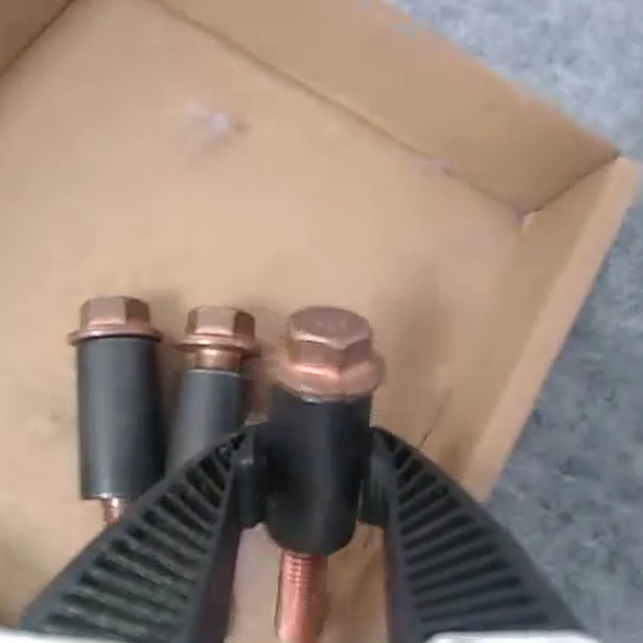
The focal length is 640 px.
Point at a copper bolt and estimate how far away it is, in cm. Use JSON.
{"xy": [220, 341], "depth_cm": 16.2}
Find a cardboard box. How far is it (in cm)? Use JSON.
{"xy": [271, 157], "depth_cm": 19.3}
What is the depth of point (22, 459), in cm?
17.2
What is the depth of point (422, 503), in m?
0.102
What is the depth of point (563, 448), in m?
0.186
